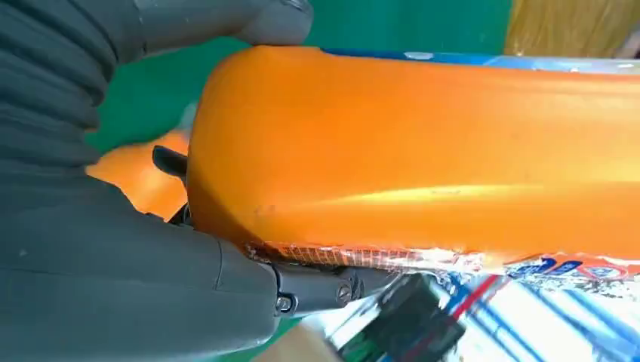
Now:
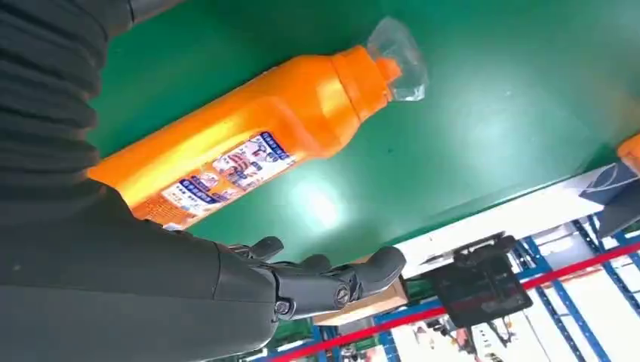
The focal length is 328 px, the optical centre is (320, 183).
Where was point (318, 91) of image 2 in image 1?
[132, 176]
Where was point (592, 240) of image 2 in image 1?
hidden
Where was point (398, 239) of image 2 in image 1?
hidden
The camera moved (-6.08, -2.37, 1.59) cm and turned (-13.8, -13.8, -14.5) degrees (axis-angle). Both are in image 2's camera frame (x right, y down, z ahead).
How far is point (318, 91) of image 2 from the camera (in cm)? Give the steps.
Same point in image 1: (132, 176)
Lens distortion: small
With the camera's turn undone = (132, 176) rotated by (13.8, 13.8, 14.5) degrees = (236, 64)
Parallax in x = 236 − 318 = -82 px
Pixels from centre = 236 − 320 = -84 px
Depth = (focal length × move right − pixels from centre × move ahead) / parallax = (328 × (-6.08) − (-84) × 1.59) / (-82) = (-1994.24 − (-133.56)) / (-82) = -1860.68 / (-82) = 22.7 cm
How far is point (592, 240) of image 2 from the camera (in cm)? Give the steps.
Same point in image 1: hidden, so can't triangulate
Estimated depth ≈ 204.5 cm
